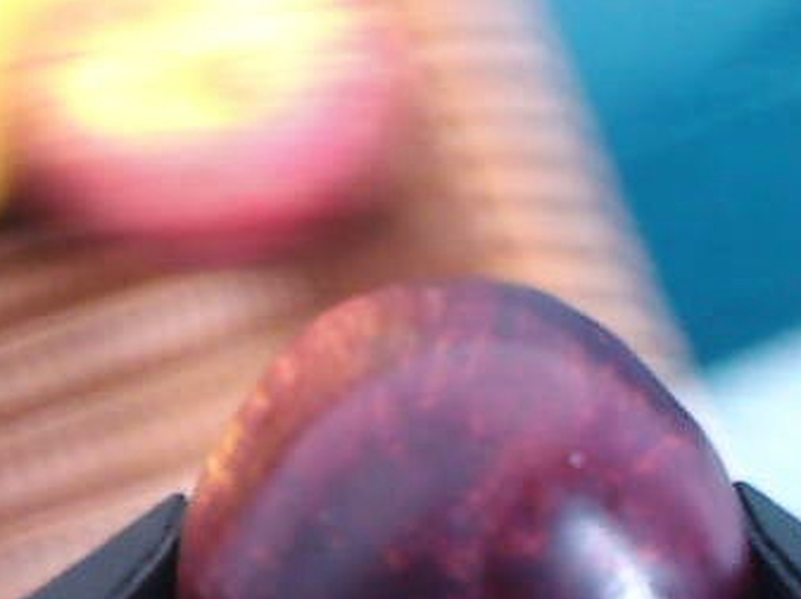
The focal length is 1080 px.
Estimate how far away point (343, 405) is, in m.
0.103
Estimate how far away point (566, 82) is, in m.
0.295
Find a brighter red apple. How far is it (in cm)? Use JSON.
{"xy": [212, 105], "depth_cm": 19.9}
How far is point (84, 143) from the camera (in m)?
0.197
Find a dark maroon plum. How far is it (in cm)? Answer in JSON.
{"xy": [464, 574], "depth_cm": 9.5}
